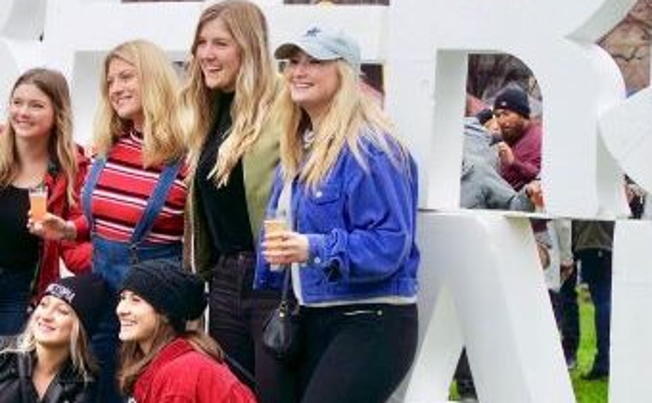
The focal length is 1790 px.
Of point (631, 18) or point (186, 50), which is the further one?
point (631, 18)

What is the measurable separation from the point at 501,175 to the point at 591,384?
7.66 feet

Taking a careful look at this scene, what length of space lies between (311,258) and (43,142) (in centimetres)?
169

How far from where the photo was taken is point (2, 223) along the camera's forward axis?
6.58m

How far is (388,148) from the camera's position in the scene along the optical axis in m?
5.53

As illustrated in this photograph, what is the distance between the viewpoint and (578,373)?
12424mm

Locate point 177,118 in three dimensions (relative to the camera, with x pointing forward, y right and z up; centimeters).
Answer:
(611, -51, 28)

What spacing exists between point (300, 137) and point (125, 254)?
838 mm

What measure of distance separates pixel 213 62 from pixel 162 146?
0.41 meters

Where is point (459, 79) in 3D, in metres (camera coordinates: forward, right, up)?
(6.12, 0.45, 0.41)

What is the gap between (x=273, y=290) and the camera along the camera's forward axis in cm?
577

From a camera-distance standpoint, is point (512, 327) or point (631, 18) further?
point (631, 18)

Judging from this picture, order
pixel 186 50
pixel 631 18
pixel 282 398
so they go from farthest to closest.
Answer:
pixel 631 18 → pixel 186 50 → pixel 282 398

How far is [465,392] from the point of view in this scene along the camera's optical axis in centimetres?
1151

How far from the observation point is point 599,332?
12.1 m

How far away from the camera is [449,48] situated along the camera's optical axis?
6015 millimetres

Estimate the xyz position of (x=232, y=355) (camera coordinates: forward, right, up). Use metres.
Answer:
(5.87, -0.30, -0.51)

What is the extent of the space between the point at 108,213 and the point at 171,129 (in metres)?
0.39

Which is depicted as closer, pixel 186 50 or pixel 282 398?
pixel 282 398

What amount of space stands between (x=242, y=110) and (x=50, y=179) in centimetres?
114

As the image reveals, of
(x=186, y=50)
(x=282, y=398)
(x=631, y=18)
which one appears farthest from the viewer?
(x=631, y=18)

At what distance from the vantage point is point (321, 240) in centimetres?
534

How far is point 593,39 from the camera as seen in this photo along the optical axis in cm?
574
